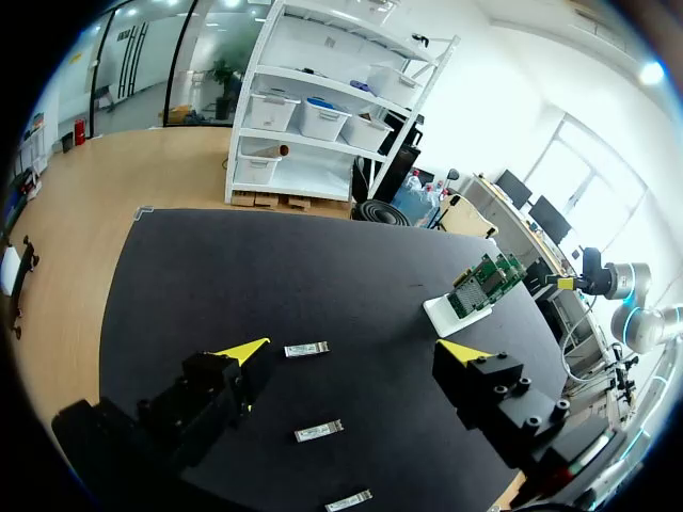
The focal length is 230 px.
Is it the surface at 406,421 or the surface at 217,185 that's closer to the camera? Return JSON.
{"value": "surface at 406,421"}
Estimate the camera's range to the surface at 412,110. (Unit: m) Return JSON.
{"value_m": 1.30}
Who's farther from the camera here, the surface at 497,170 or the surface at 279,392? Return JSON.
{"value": "surface at 497,170"}
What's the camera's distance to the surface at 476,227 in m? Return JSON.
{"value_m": 1.52}
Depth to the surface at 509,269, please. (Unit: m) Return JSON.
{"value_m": 0.36}
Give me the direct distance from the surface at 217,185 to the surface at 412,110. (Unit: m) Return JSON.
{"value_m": 1.58}
